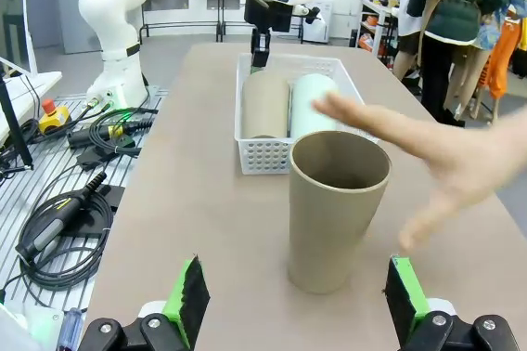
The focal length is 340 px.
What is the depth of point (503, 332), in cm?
7.7
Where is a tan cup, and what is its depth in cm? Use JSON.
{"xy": [340, 172], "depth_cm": 33.1}
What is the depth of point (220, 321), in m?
0.31
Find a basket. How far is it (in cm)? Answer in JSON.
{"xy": [263, 156], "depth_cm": 46.8}
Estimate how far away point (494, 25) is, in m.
1.79
